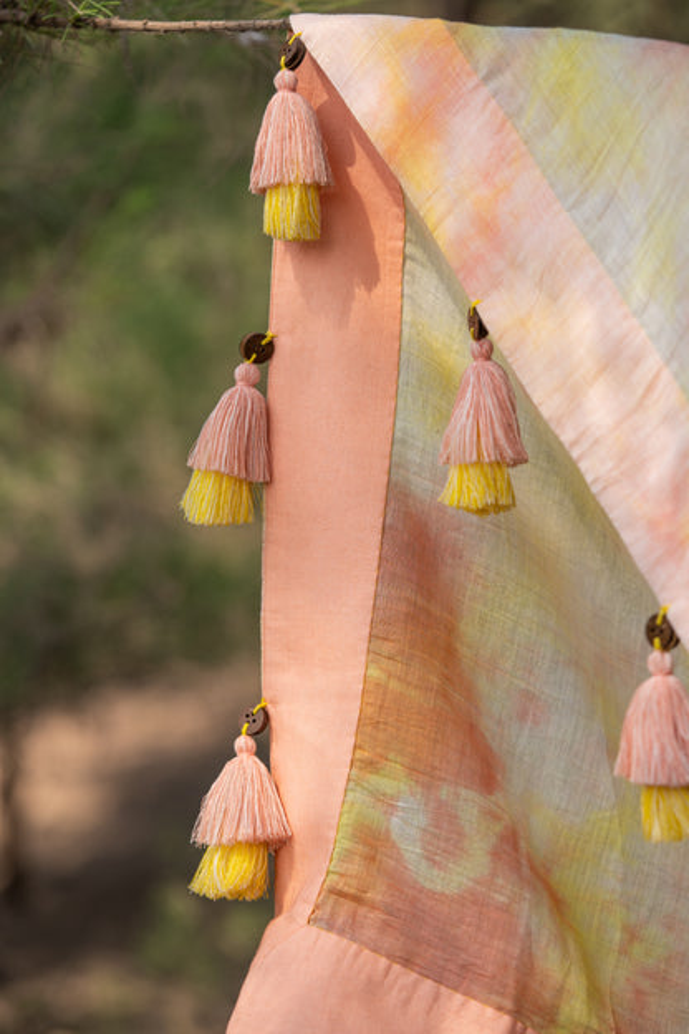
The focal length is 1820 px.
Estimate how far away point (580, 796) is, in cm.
74.7
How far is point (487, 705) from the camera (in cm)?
75.8
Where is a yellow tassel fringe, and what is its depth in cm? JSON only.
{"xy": [232, 872], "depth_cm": 76.1}
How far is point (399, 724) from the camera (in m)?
0.757
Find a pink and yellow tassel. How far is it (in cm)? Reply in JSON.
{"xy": [482, 433], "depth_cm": 68.1}
